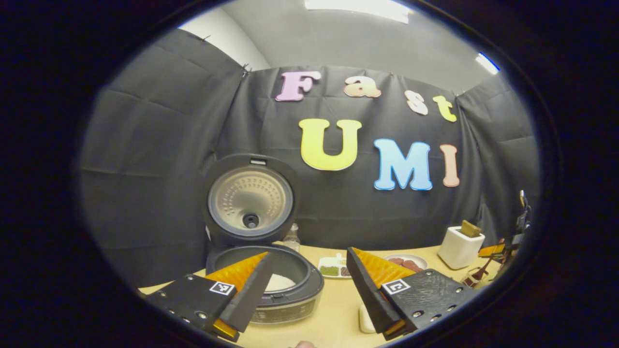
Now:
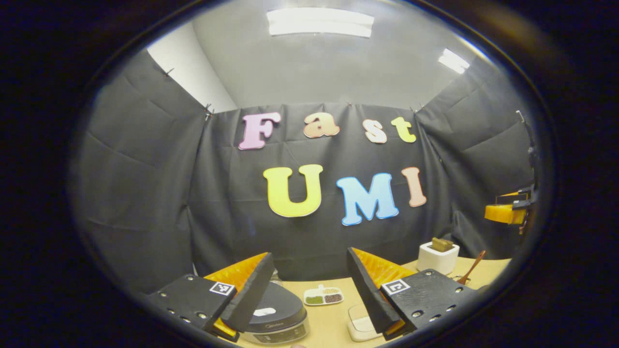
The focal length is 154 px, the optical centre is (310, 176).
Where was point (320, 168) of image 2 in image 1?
[359, 124]
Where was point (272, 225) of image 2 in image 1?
[301, 177]
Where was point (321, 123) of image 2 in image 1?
[363, 85]
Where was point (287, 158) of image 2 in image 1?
[326, 112]
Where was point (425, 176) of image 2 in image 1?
[461, 158]
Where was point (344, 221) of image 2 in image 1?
[377, 184]
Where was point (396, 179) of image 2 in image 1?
[434, 152]
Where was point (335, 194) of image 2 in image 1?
[372, 154]
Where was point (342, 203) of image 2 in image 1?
[377, 164]
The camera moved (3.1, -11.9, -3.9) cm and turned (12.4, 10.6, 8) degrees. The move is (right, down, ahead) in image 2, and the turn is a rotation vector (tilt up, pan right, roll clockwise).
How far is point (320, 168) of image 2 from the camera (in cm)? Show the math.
Same point in image 1: (359, 124)
Lens distortion: too large to triangulate
Estimated depth: about 97.0 cm
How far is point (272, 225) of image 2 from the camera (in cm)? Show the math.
Same point in image 1: (301, 177)
Lens distortion: too large to triangulate
Estimated depth: about 84.6 cm
